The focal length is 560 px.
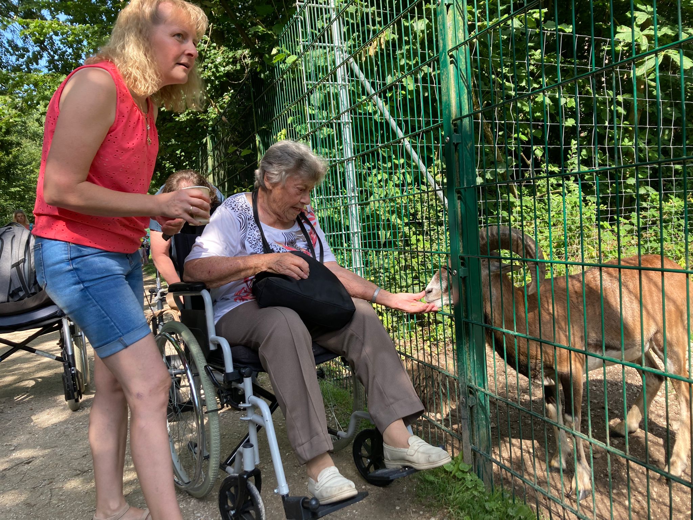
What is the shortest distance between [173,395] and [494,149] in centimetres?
223

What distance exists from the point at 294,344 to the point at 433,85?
5.18 feet

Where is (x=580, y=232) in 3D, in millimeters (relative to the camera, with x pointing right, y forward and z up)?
(849, 2035, 101)

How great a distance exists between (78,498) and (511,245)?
8.98ft

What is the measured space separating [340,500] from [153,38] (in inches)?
75.9

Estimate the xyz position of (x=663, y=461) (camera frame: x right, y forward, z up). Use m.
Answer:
(1.99, 3.53, -1.27)

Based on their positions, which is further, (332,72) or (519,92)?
(332,72)

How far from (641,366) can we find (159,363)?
1738 mm

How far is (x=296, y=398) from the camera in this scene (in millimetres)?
2400

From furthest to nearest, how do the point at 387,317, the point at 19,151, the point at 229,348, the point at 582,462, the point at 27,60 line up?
the point at 19,151 → the point at 27,60 → the point at 387,317 → the point at 582,462 → the point at 229,348

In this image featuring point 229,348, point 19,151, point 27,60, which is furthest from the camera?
point 19,151

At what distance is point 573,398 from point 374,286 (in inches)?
51.2

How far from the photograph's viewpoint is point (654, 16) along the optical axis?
1673 millimetres

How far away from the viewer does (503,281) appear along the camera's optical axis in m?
3.30

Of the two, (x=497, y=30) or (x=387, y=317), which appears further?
(x=387, y=317)

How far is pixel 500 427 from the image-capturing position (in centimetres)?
398

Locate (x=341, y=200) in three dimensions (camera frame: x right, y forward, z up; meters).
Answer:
(-0.04, 4.18, 0.44)

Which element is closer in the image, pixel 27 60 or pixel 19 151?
pixel 27 60

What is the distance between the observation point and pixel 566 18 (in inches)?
207

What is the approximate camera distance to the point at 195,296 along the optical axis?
119 inches

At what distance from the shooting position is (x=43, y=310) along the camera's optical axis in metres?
4.68

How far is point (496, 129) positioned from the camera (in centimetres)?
247

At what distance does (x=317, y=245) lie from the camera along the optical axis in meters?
3.25
